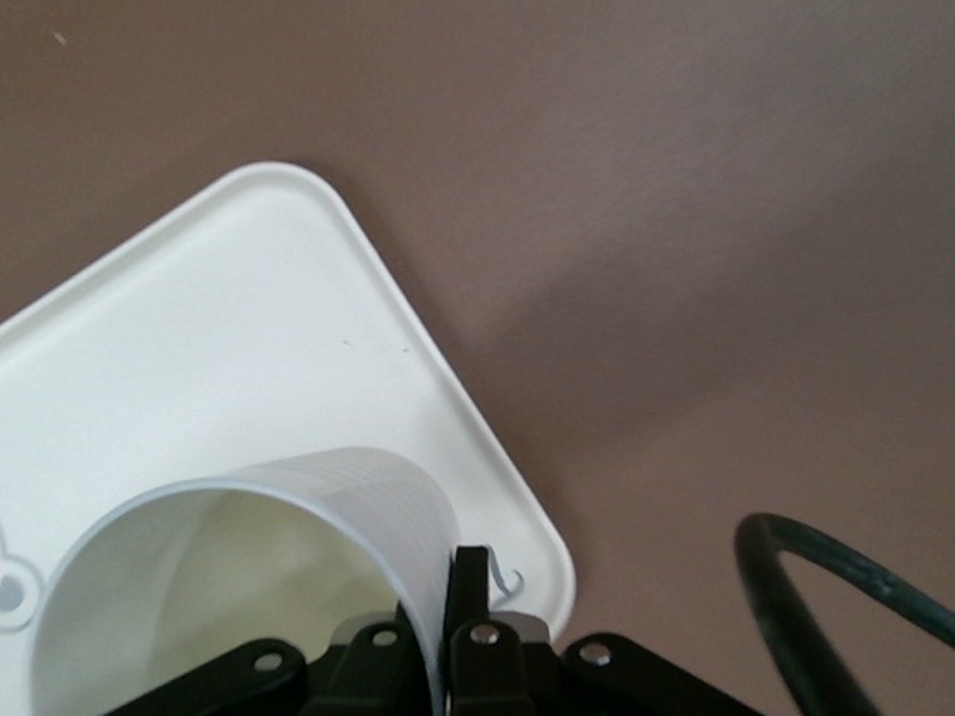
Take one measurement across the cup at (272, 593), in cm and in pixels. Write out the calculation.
Physical size ≈ 7.7 cm
Edge pixels: (44, 597), (445, 590)
Size in the image = √((445 - 44)² + (597 - 590)²) = 401 px
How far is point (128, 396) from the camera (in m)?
0.27
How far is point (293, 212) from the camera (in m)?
0.26
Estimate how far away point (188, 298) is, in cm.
26.4
